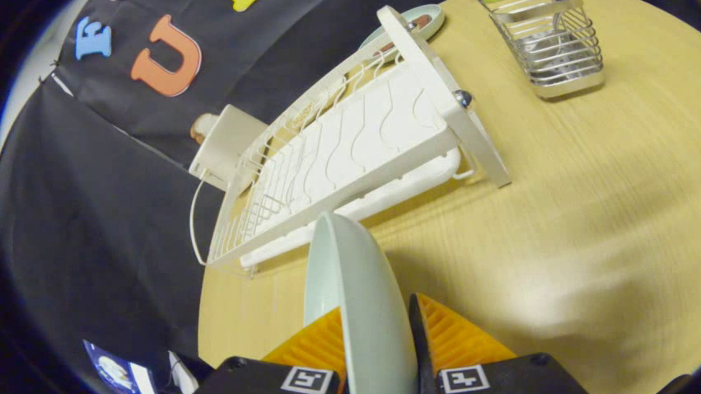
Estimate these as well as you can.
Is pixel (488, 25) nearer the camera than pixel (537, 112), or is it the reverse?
pixel (537, 112)
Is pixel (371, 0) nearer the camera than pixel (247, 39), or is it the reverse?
pixel (371, 0)
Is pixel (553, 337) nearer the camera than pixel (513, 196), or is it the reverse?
pixel (553, 337)
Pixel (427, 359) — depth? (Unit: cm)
about 7.7cm
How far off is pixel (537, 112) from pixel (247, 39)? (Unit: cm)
about 76.9cm
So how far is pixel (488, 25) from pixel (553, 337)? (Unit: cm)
about 42.9cm
